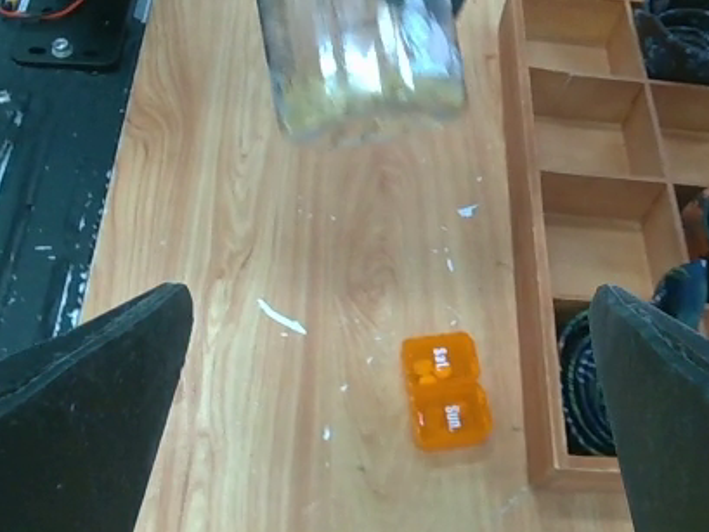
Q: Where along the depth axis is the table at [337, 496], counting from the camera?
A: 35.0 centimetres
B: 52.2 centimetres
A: A
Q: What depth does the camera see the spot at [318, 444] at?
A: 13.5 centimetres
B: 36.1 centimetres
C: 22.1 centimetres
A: B
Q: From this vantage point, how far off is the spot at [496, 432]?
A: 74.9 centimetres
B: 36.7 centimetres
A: B
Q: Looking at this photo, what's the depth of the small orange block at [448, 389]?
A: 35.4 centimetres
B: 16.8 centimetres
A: A
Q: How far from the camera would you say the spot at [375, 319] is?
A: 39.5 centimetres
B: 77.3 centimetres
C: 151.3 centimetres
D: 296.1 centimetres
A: A
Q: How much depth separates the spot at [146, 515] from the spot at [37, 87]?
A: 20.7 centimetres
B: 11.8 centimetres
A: B
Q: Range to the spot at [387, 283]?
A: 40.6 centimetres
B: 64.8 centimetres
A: A
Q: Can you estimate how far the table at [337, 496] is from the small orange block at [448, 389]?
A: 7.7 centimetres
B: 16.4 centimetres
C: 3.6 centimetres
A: A
